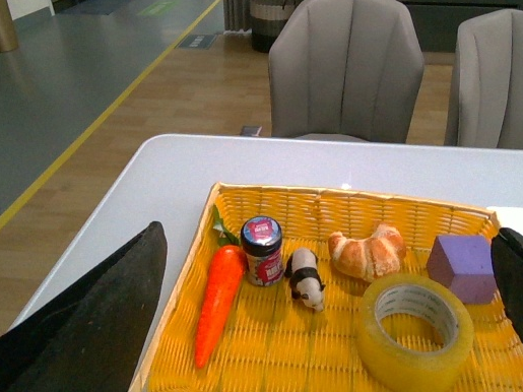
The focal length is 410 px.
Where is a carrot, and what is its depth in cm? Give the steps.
Location: (229, 264)
Opposite edges: (195, 353), (235, 246)
Size in the image = sqrt((235 - 195)^2 + (353 - 246)^2) = 114 px
Physical size: about 12.5 cm
Depth = focal length * physical size / size in the image = 410 * 12.5 / 114 = 45.0 cm
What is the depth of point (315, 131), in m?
1.142
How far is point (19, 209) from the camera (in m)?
1.707
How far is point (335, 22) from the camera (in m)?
1.024
